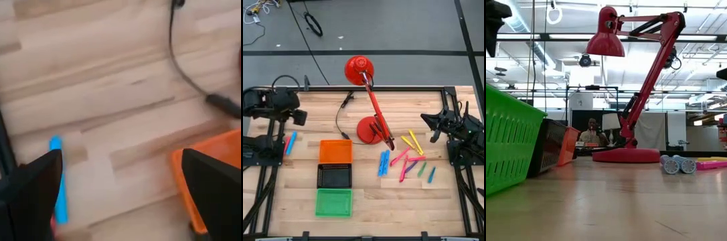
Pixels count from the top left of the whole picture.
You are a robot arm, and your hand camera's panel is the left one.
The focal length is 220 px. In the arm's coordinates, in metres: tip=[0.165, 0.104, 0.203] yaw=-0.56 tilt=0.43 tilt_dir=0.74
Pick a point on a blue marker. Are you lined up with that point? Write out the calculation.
Blue marker: at (62, 207)
Spot straight below the gripper: (94, 144)
Gap right in the image: about -0.047 m
Gap up in the image: about -0.087 m
Image right, in the arm's axes = (cos(yaw), sin(yaw)) = (cos(-0.56), sin(-0.56)) = (0.847, -0.531)
Image up, in the arm's axes = (-sin(yaw), cos(yaw)) = (0.531, 0.847)
Move = gap right * image right + gap up * image up = -0.047 * (0.847, -0.531) + (-0.087) * (0.531, 0.847) = (-0.086, -0.049) m
Target = tip + move = (0.165, 0.104) + (-0.086, -0.049) = (0.079, 0.055) m
Distance to move = sqrt((-0.086)^2 + (-0.049)^2) = 0.099 m
Lined up (within 0.02 m)? 0.099 >= 0.02, so no
